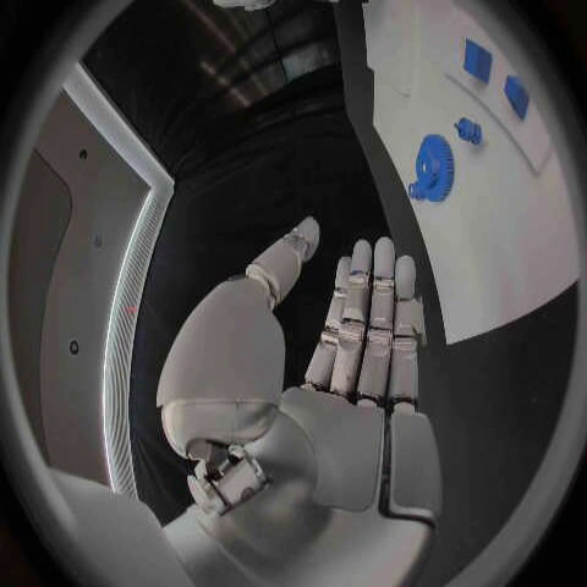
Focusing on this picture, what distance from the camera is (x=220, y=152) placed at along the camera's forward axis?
1218mm

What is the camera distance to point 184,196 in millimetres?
1240

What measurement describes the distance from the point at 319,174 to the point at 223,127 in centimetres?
93.7

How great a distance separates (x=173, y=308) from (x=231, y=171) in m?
0.928

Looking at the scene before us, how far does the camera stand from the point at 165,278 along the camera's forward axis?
110.1cm

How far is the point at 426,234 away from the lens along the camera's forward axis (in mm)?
130

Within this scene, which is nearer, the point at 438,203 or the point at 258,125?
the point at 438,203

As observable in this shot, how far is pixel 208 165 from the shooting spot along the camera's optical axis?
4.028 feet

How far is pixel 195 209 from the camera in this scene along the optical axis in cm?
114.1

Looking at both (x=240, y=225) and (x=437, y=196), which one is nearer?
(x=437, y=196)

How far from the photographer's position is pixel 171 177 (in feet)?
4.073

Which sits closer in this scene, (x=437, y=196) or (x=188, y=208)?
(x=437, y=196)

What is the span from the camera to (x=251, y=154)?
1.092 meters

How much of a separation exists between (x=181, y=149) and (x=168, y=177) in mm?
283

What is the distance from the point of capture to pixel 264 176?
1.004 meters

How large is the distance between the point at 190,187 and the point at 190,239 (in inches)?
19.85

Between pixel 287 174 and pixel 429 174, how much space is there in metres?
1.021

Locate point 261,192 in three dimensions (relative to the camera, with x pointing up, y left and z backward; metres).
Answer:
(0.519, 0.224, -0.982)

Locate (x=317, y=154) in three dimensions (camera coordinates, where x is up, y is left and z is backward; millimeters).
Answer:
(710, -132, -922)

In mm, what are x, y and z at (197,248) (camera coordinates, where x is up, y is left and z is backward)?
(257, 688, -1039)

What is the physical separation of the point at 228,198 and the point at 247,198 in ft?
0.572
